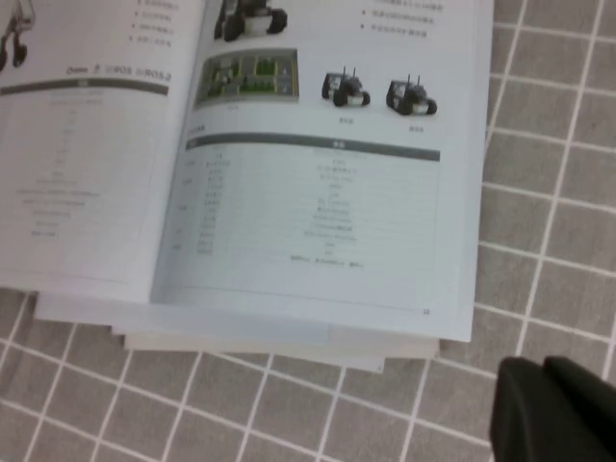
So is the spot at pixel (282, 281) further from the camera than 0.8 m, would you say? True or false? false
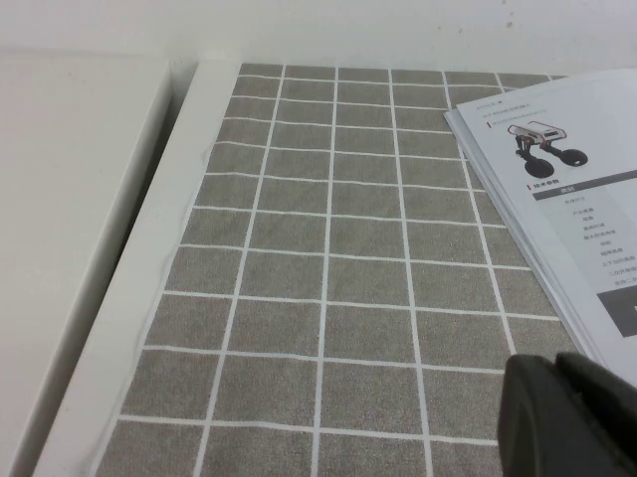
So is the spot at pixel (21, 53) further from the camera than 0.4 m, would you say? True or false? true
